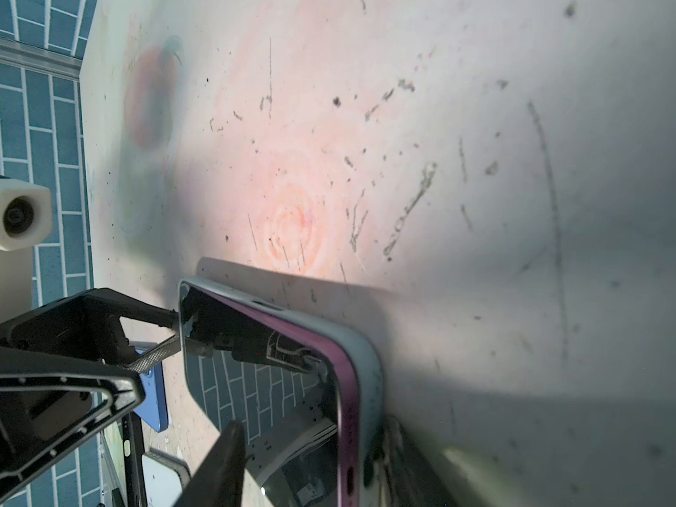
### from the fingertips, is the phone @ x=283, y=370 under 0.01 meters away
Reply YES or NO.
NO.

